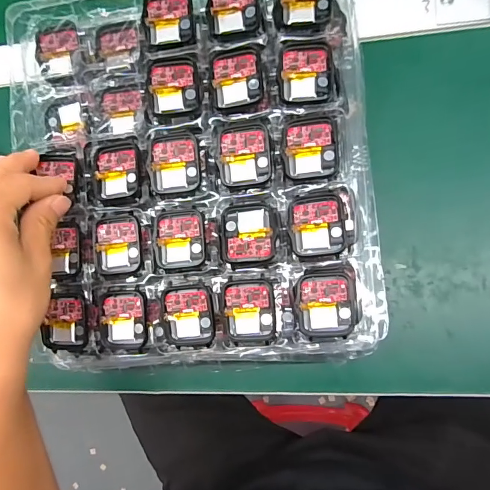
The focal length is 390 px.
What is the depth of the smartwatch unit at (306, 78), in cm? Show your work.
Edge pixels: (305, 45), (305, 103)
True span ~ 4.1 cm
Apparent span = 103 - 45 = 58 px
Distance from the camera = focal length * true span / apparent span = 390 * 4.1 / 58 = 27.6 cm
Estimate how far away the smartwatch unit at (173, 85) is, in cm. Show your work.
Edge pixels: (173, 60), (173, 117)
True span ~ 4.1 cm
Apparent span = 117 - 60 = 57 px
Distance from the camera = focal length * true span / apparent span = 390 * 4.1 / 57 = 28.1 cm
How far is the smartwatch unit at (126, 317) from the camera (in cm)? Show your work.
Edge pixels: (125, 290), (124, 352)
True span ~ 4.6 cm
Apparent span = sqrt((125 - 124)**2 + (352 - 290)**2) = 62 px
Distance from the camera = focal length * true span / apparent span = 390 * 4.6 / 62 = 28.9 cm
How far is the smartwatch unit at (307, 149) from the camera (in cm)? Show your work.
Edge pixels: (310, 120), (310, 180)
True span ~ 4.2 cm
Apparent span = 180 - 120 = 60 px
Distance from the camera = focal length * true span / apparent span = 390 * 4.2 / 60 = 27.3 cm
